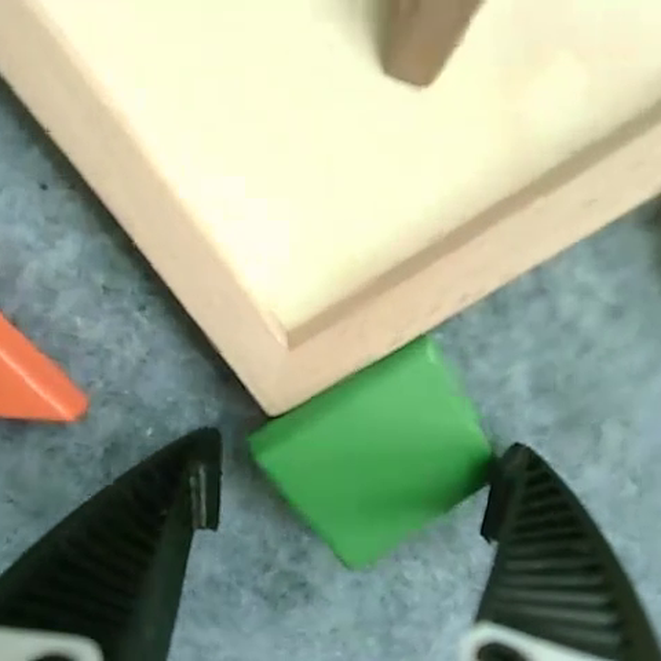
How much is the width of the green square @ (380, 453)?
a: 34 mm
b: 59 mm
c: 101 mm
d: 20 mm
a
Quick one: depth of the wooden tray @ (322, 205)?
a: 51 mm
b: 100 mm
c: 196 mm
b
